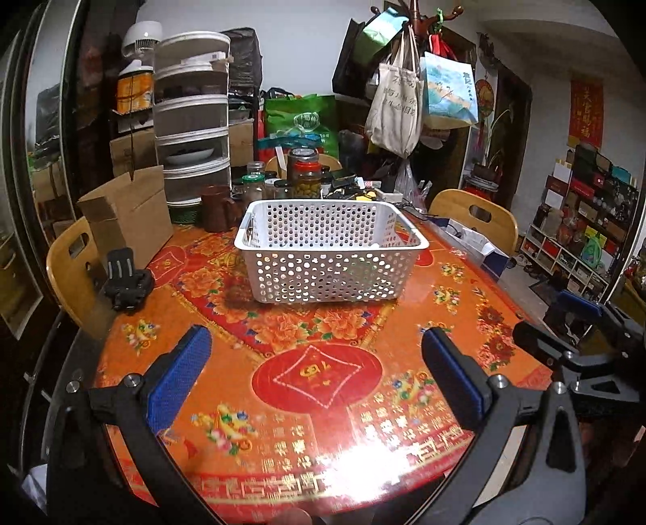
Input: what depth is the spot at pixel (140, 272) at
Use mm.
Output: 433 mm
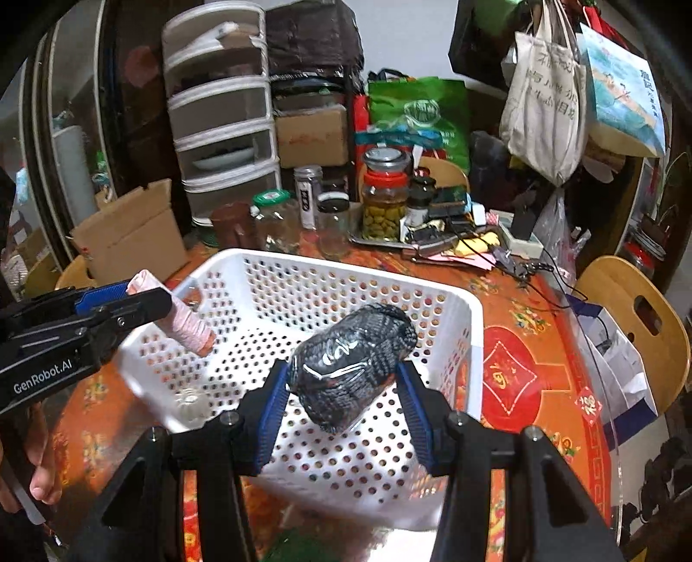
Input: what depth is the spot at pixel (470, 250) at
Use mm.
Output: 459 mm
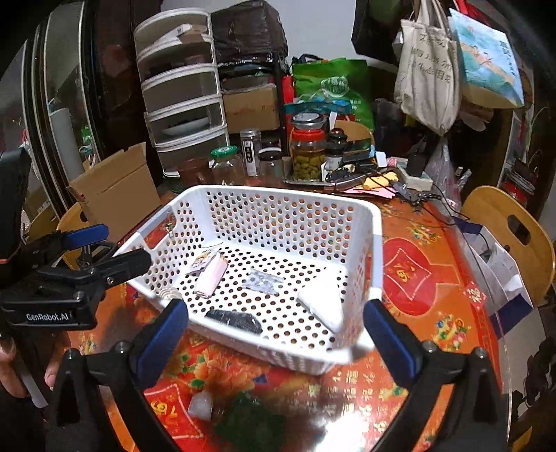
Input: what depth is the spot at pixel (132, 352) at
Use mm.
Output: 61 mm
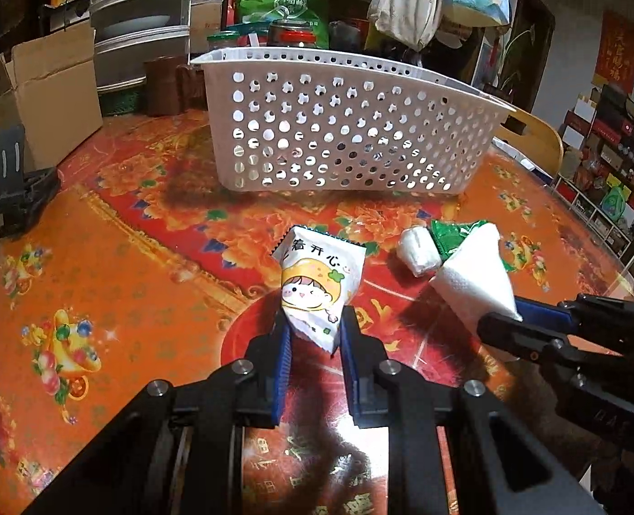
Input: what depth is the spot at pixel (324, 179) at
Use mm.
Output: 236 mm
